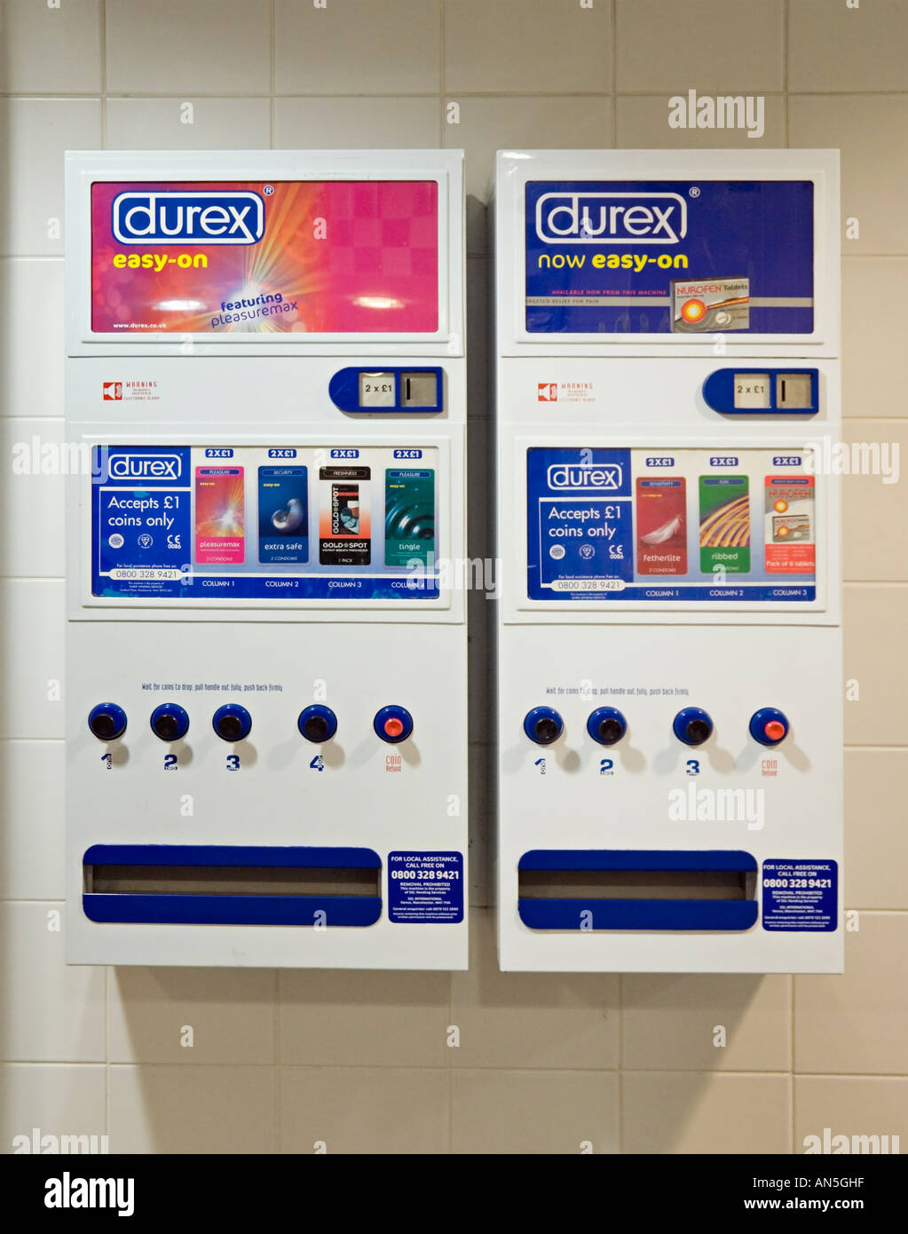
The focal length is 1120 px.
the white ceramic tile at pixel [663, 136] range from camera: 1.064 m
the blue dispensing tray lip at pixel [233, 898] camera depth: 0.929 m
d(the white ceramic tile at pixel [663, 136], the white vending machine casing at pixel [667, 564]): 0.436 m
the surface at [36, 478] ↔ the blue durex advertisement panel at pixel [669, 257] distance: 0.631 m
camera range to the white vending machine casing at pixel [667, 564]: 0.928 m
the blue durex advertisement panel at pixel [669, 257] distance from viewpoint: 0.926 m
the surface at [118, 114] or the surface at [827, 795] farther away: the surface at [118, 114]
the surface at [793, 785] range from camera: 0.921 m
